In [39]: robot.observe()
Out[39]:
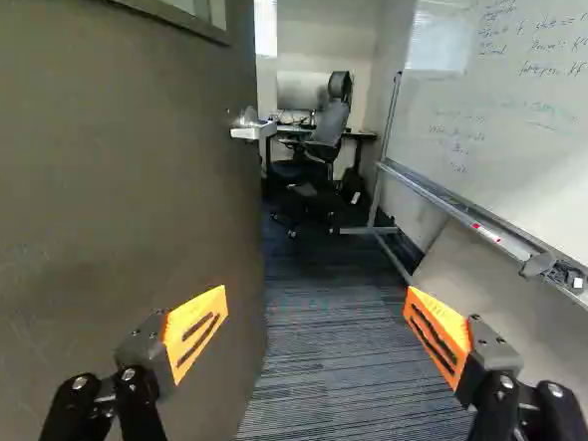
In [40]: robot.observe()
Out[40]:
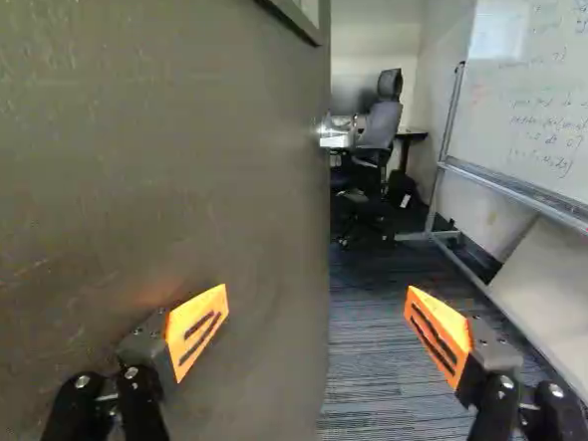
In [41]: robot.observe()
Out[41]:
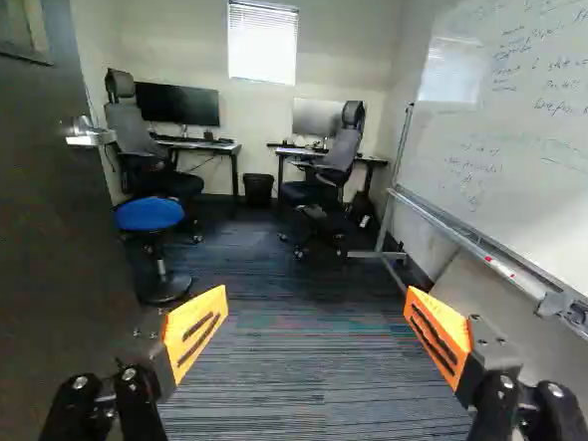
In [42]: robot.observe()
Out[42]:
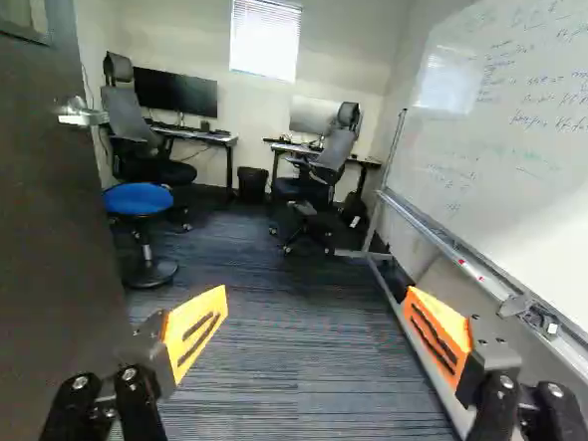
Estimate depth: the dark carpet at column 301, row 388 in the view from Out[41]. ~1015mm
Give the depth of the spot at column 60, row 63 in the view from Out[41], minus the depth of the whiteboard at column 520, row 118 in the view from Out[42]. -185mm
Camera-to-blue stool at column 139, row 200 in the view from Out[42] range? ~1303mm
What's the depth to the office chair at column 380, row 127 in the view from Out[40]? ~1836mm
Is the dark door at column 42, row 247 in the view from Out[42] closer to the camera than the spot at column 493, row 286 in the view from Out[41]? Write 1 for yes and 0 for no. 1
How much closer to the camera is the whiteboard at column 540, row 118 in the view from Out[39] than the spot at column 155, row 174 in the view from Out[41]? 1417mm
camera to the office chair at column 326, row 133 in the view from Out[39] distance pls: ~2009mm
